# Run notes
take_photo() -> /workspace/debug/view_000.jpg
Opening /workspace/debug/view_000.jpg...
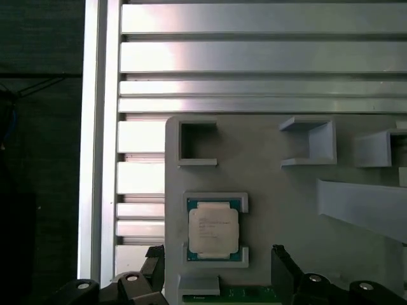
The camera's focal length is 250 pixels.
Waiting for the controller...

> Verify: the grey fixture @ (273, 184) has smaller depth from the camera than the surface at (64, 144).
yes
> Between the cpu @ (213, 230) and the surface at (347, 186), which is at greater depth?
the cpu @ (213, 230)
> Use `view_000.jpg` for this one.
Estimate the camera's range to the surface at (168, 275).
9.0 inches
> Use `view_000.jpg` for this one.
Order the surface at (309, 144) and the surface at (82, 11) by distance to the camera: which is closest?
the surface at (309, 144)
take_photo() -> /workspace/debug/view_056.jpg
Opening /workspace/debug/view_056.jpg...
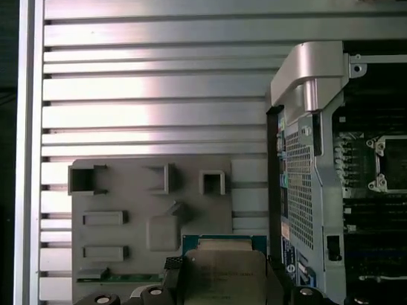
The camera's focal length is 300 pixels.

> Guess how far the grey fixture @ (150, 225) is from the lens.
10.3 inches
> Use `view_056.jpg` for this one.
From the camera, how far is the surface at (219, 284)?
5.9 inches
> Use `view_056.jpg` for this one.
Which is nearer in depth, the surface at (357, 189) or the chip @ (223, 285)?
the chip @ (223, 285)
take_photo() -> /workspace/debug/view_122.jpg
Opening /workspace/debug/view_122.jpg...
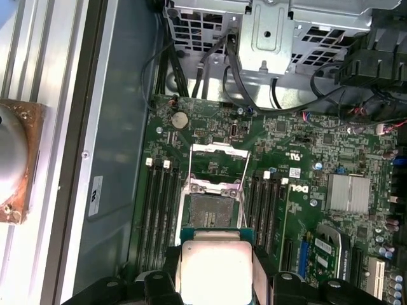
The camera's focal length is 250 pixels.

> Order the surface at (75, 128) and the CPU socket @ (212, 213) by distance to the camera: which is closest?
the surface at (75, 128)
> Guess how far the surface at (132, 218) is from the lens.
11.7 inches
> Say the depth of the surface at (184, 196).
11.8 inches
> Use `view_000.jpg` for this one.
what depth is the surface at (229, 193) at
8.7 inches
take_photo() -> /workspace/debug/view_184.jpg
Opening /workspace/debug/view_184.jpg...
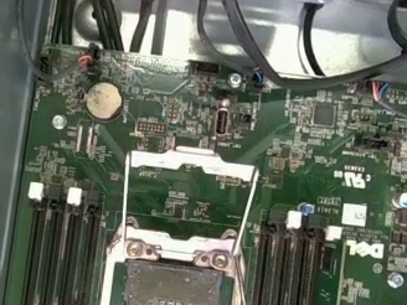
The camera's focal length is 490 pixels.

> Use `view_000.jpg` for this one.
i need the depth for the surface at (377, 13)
9.7 inches
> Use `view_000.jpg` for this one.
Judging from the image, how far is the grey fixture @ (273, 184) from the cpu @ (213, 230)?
2.8 inches
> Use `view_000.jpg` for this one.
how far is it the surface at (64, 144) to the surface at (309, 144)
44.6 inches
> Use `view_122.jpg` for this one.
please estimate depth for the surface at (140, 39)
9.7 inches
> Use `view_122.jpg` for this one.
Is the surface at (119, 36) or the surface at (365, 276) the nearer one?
the surface at (119, 36)
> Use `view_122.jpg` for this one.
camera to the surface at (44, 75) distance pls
13.3 inches
